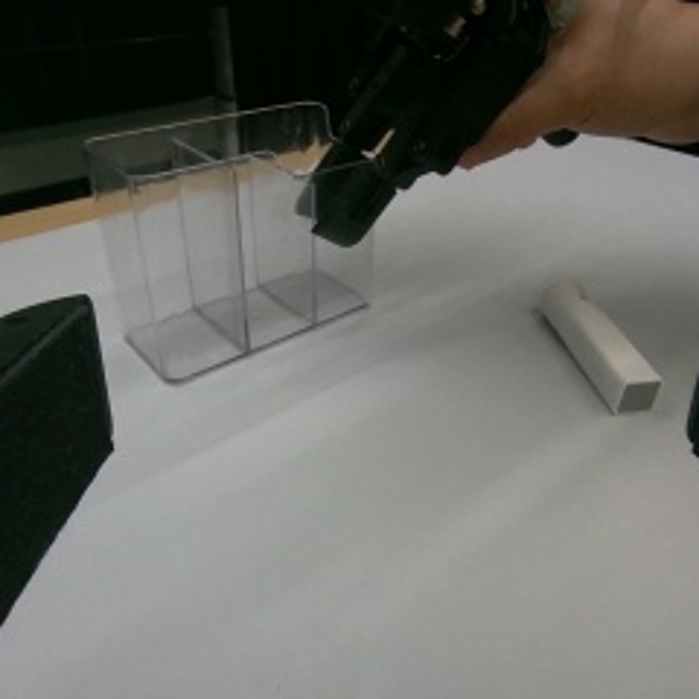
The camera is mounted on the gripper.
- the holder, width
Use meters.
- The holder: about 0.096 metres.
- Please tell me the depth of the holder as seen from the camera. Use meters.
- Looks like 0.294 metres.
